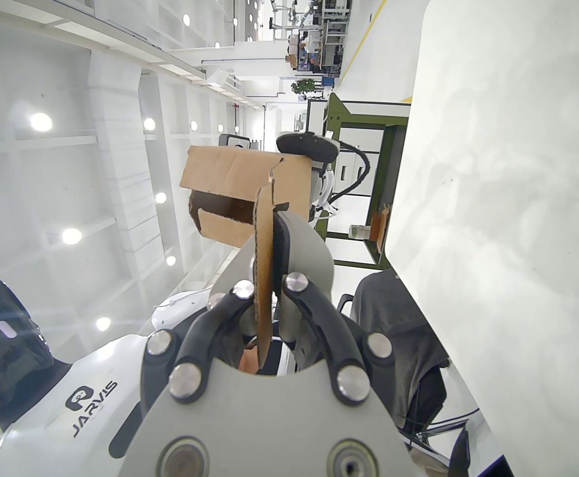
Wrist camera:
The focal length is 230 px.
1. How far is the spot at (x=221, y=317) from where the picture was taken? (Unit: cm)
7.4
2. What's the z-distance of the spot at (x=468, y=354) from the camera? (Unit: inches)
12.3
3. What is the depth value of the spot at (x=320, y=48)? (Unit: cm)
419.1
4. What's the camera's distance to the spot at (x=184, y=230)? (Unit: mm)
5544
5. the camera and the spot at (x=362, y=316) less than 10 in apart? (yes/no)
no
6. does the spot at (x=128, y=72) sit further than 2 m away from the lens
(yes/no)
yes
